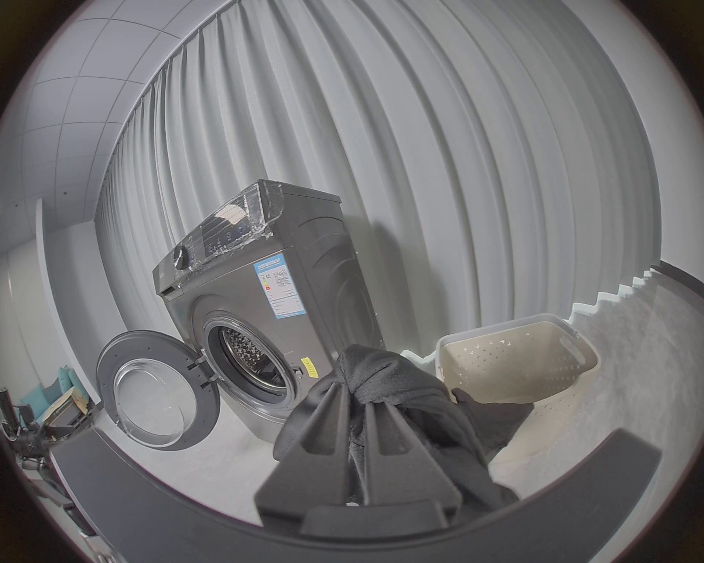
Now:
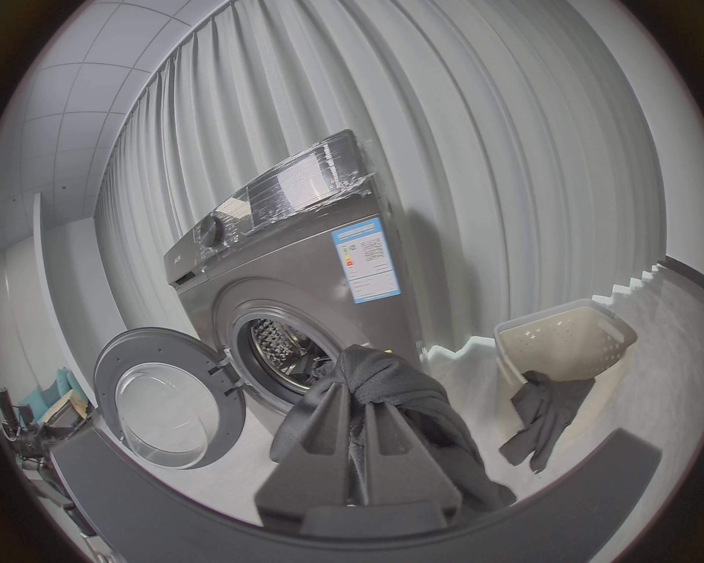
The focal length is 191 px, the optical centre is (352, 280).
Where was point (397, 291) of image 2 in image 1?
[303, 311]
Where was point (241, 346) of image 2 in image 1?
[212, 346]
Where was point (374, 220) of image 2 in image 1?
[280, 255]
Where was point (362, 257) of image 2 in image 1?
[275, 283]
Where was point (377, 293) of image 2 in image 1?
[290, 311]
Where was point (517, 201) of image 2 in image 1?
[484, 210]
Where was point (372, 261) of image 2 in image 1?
[282, 287]
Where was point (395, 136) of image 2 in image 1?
[359, 151]
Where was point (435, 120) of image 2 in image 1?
[399, 131]
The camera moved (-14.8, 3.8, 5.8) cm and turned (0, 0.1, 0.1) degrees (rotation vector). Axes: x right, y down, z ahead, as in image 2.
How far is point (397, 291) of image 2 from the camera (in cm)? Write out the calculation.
In image 1: (303, 311)
Lens distortion: small
Without the rotation = (303, 311) rotated by (0, -0.1, -0.1) degrees = (303, 311)
Parallax in x = 303 - 397 = -94 px
Pixels from centre = 303 - 352 = -49 px
Depth = (focal length * move right - pixels from centre * move ahead) / parallax = (191 * (-14.8) - (-49) * 5.8) / (-94) = (-2826.8 - (-284.2)) / (-94) = -2542.6 / (-94) = 27.0 cm
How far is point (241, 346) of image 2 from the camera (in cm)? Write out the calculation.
In image 1: (212, 346)
Lens distortion: too large to triangulate
Depth ~ 44.3 cm
